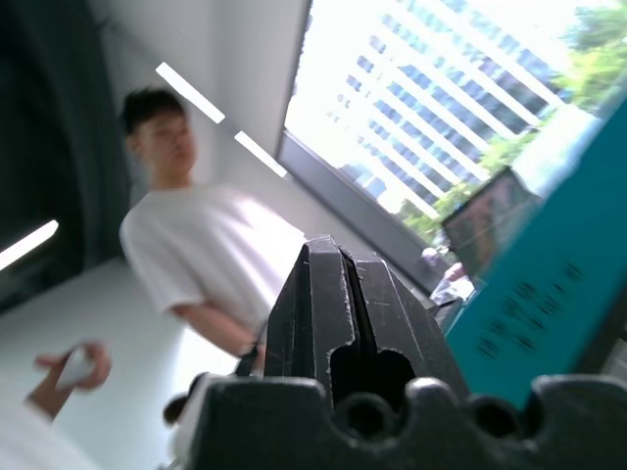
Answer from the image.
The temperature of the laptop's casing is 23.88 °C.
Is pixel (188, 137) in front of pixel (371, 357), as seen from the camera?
Nope

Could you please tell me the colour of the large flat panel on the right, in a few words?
Teal blue

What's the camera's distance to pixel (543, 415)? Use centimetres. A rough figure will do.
About 5 cm

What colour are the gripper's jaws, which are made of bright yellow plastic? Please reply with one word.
Black

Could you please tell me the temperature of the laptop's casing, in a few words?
23.88 °C

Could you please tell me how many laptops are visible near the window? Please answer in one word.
One

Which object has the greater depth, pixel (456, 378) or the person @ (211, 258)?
The person @ (211, 258)

